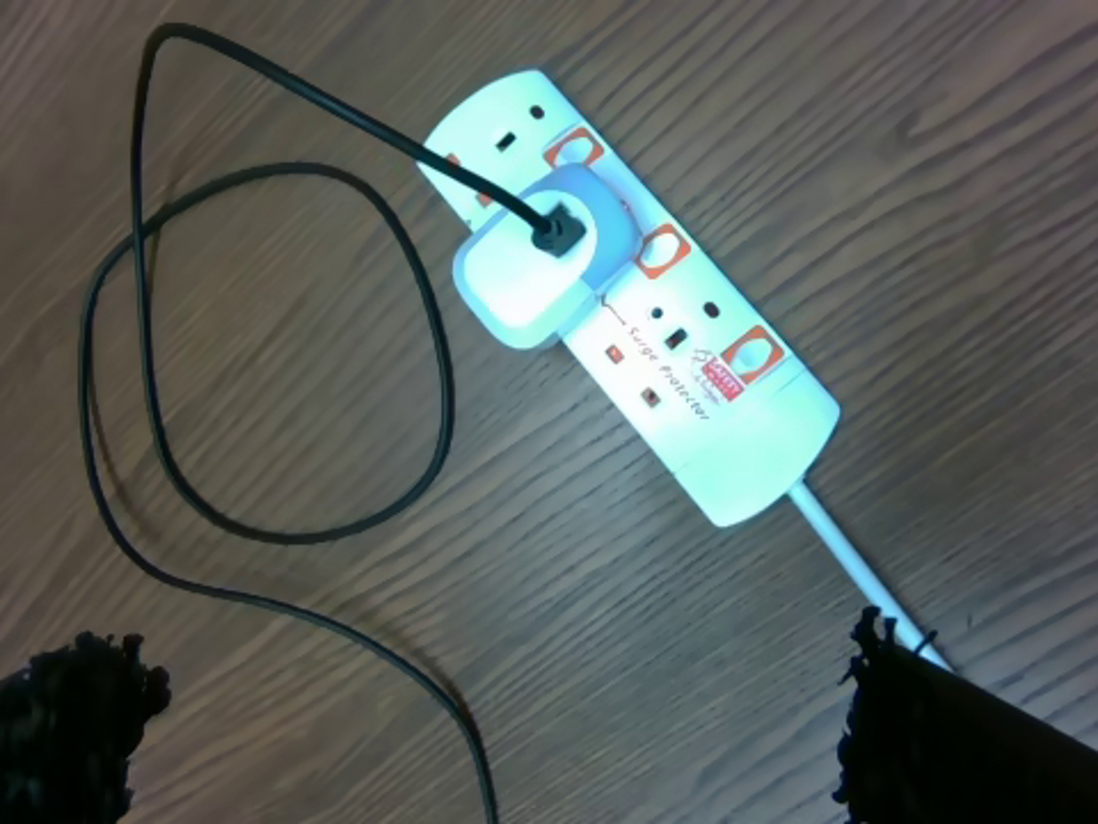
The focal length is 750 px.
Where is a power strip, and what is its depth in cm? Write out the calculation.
Pixel: (698, 369)
Opposite edges: (567, 345), (692, 241)
Size in the image = √((692 − 567)² + (345 − 241)²) = 163 px
Actual size ≈ 6.4 cm
Depth = focal length × actual size ÷ size in the image = 750 × 6.4 ÷ 163 = 29.4 cm
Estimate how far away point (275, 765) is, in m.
0.383
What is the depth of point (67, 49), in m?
0.410
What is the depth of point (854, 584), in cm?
29.7
